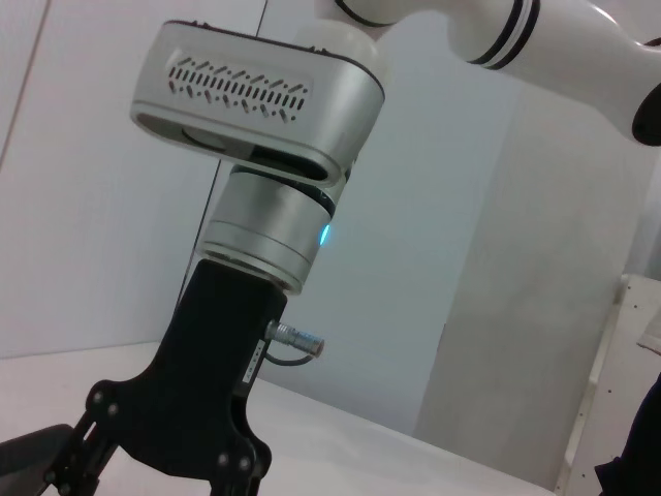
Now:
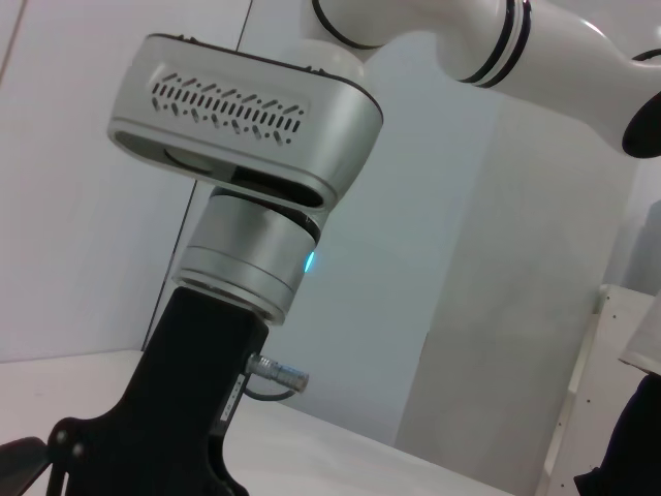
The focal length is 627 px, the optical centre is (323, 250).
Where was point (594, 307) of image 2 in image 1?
[615, 297]
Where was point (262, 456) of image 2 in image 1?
[281, 441]
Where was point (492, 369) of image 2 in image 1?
[511, 359]
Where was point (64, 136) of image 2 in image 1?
[85, 129]
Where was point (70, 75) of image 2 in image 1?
[91, 69]
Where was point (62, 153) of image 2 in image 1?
[84, 145]
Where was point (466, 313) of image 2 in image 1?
[484, 304]
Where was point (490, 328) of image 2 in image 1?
[509, 318]
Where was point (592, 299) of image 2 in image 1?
[612, 289]
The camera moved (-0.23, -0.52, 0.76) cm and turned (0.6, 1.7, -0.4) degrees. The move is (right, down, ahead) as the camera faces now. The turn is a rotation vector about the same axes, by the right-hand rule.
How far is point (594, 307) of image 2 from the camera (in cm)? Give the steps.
In image 1: (615, 297)
Lens distortion: small
Corrected for the turn = (615, 297) rotated by (-0.6, -1.7, 0.4) degrees = (593, 305)
Disparity in y = 305 - 307 = -2 px, too small to triangulate
Estimated depth ≈ 181.7 cm
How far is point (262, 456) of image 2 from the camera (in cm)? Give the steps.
In image 1: (281, 441)
Lens distortion: small
Corrected for the turn = (281, 441) rotated by (-0.6, -1.7, 0.4) degrees = (261, 448)
Disparity in y = 448 - 456 = -8 px, too small to triangulate
Estimated depth ≈ 64.8 cm
